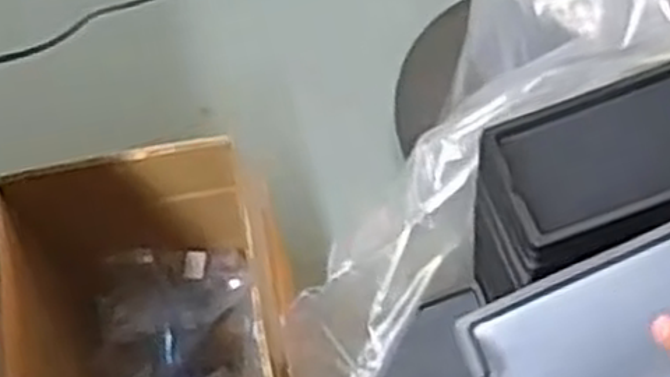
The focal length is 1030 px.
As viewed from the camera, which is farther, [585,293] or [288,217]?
[288,217]

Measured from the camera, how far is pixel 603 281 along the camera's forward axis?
24.15 inches

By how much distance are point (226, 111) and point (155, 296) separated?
29.5 cm

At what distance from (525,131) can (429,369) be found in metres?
0.273

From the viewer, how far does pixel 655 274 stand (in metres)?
0.602

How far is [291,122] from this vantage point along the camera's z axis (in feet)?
4.262

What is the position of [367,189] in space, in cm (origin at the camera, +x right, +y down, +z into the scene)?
(4.1, 0.1, 127.3)

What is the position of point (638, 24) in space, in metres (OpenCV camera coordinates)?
(0.199, -0.108, 0.671)

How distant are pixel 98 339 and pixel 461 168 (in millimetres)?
499

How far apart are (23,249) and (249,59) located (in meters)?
0.453

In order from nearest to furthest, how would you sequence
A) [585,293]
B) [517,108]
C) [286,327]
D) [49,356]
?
[585,293] < [517,108] < [286,327] < [49,356]

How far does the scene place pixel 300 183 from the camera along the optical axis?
1.296 m

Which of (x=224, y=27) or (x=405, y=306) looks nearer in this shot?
(x=405, y=306)

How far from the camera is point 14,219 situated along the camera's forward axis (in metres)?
0.926

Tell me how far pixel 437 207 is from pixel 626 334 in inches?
7.13

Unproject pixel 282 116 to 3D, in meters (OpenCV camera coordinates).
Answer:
(-0.065, -0.090, 1.299)

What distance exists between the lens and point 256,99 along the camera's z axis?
1.298m

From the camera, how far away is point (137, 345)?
109.3cm

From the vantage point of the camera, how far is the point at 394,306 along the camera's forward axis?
29.81 inches

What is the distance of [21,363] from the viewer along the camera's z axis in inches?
34.14

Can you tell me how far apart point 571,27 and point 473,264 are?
0.232 metres

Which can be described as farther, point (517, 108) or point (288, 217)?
point (288, 217)

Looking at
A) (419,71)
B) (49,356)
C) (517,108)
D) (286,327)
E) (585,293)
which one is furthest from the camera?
(419,71)
